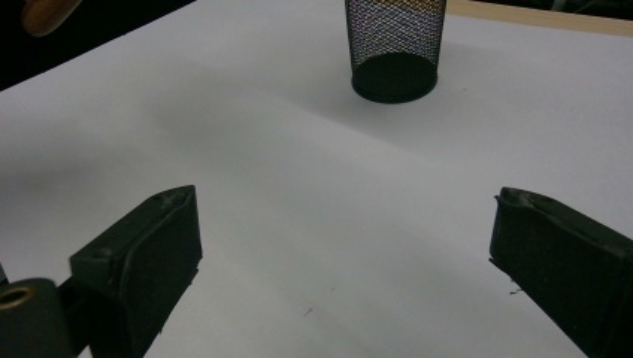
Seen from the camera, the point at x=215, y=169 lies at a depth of 274 millimetres.
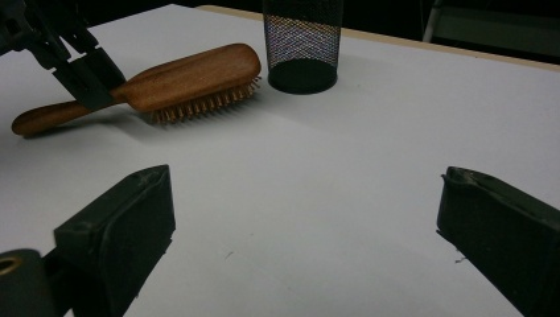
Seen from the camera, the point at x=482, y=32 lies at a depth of 1320 millimetres.
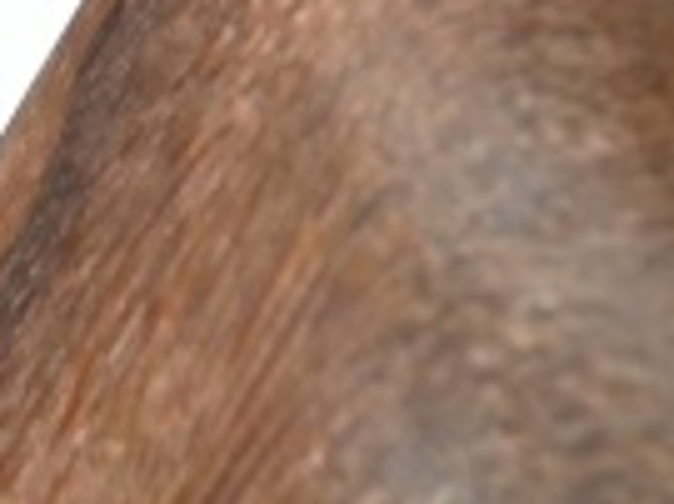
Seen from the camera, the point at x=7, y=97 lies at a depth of 462 millimetres.
